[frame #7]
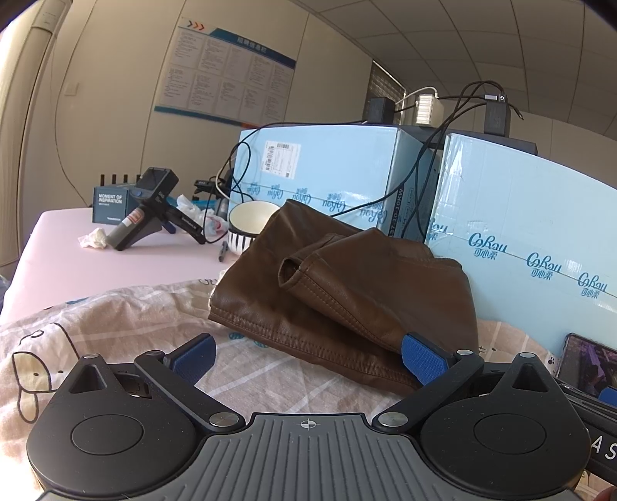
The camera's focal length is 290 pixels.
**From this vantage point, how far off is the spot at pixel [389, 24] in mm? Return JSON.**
{"answer_mm": 1940}

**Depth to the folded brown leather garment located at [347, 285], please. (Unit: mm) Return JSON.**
{"answer_mm": 215}

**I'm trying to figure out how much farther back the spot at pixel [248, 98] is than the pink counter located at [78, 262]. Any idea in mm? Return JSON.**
{"answer_mm": 1641}

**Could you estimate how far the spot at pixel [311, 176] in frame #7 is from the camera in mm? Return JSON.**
{"answer_mm": 516}

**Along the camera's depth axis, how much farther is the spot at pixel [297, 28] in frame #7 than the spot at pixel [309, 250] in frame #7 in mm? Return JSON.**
{"answer_mm": 1687}

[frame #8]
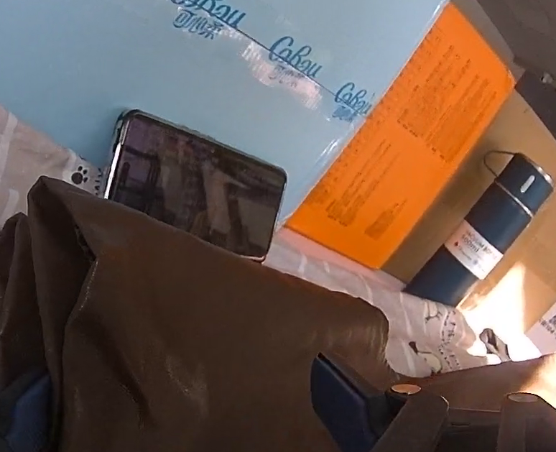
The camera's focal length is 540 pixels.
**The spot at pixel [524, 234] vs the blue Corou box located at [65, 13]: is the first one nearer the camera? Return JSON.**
{"answer": false}

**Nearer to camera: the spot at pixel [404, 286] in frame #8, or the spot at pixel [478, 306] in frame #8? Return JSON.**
{"answer": "spot at pixel [404, 286] in frame #8"}

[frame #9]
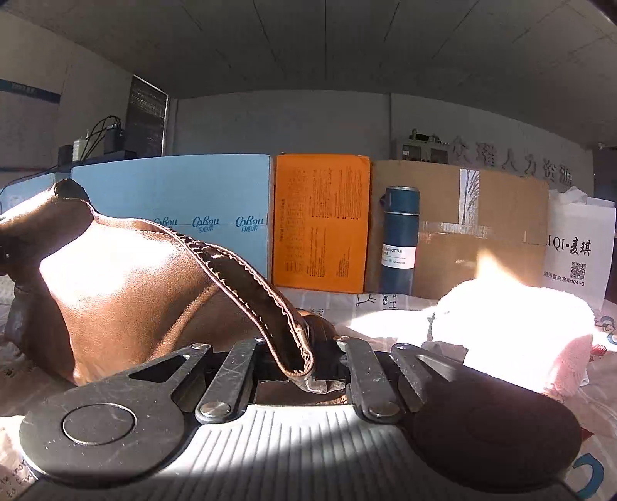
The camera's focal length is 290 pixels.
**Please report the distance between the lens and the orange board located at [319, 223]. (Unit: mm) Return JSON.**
{"answer_mm": 581}

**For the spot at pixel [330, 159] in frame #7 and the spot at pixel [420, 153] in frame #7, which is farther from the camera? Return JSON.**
{"answer": "spot at pixel [330, 159] in frame #7"}

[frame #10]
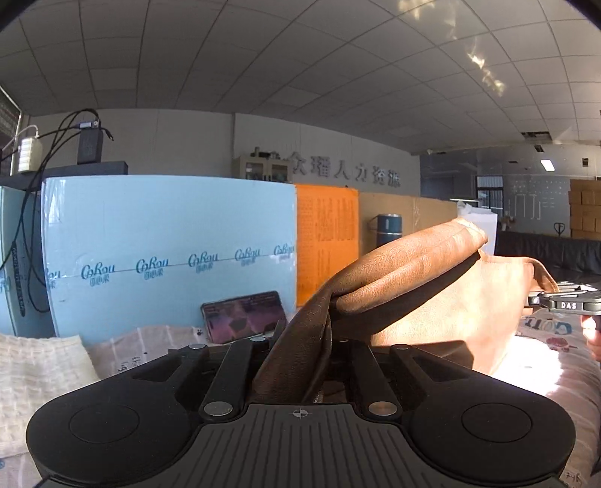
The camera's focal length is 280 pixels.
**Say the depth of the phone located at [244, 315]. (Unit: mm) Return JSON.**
{"answer_mm": 472}

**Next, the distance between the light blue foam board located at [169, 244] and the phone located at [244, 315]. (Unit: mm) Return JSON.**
{"answer_mm": 177}

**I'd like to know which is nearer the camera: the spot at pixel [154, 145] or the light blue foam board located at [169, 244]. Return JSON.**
{"answer": "light blue foam board located at [169, 244]"}

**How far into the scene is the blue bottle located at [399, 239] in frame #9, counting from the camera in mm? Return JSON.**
{"answer_mm": 479}

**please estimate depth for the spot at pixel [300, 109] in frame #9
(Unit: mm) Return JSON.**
{"answer_mm": 3804}

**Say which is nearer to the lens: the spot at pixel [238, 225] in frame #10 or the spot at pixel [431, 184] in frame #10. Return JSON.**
{"answer": "spot at pixel [238, 225] in frame #10"}

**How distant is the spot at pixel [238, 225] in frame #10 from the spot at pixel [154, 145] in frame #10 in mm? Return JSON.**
{"answer_mm": 3775}

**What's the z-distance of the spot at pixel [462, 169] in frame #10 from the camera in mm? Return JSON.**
{"answer_mm": 5468}

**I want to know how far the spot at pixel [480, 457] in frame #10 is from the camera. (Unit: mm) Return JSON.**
{"answer_mm": 38}

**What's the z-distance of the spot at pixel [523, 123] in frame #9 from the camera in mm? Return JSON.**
{"answer_mm": 3296}

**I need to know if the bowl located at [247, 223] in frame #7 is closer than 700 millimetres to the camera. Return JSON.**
{"answer": true}

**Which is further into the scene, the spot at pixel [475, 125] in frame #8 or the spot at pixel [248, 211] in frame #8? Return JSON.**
{"answer": "spot at pixel [475, 125] in frame #8"}

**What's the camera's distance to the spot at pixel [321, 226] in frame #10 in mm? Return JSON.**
{"answer_mm": 650}

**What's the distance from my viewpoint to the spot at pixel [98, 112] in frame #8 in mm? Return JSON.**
{"answer_mm": 273}

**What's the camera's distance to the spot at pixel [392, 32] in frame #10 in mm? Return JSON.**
{"answer_mm": 1753}

